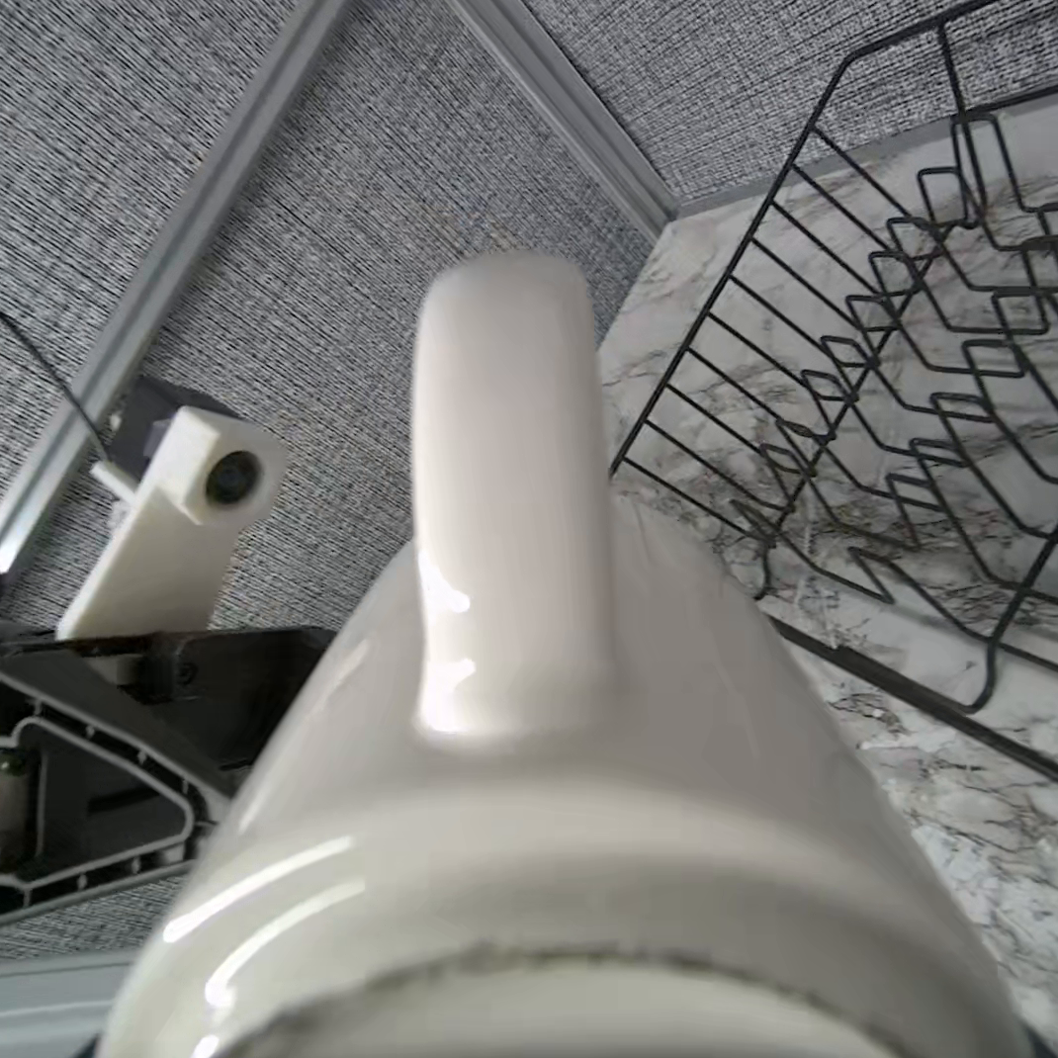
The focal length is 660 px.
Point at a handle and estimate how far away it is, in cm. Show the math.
Position in the image: (510, 444)
Opposite edges: (414, 499), (609, 495)
Span in the image = √((609 − 414)² + (499 − 495)²) = 195 px
Physical span ≈ 1.8 cm
Distance = focal length × physical span ÷ span in the image = 660 × 1.8 ÷ 195 = 6.1 cm
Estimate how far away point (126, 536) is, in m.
0.202
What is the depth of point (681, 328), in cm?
65.6
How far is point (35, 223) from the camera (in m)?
0.554
